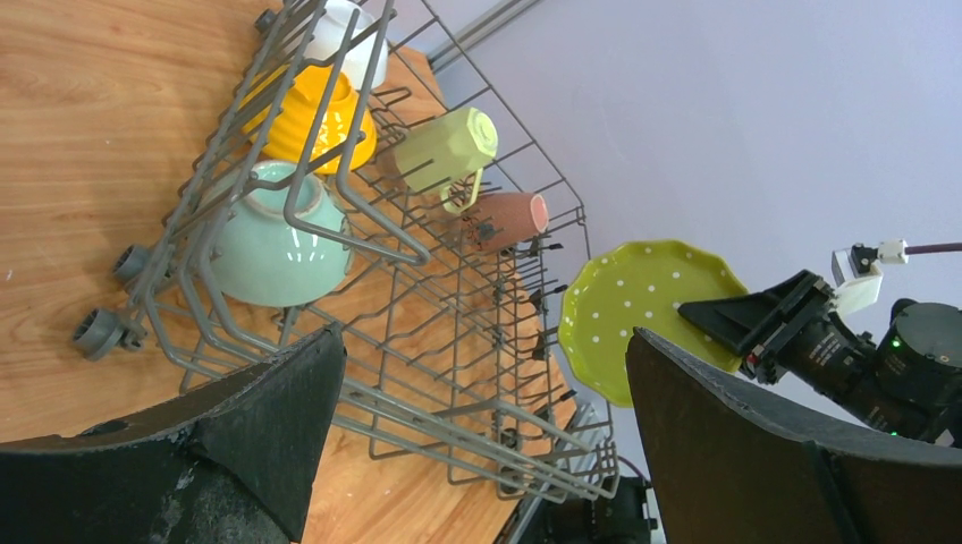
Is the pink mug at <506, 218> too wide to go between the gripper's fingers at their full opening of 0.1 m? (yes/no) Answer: No.
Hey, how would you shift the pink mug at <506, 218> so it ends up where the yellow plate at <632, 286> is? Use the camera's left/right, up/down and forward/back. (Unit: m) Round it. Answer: Right by 0.14 m, then down by 0.09 m, then back by 0.11 m.
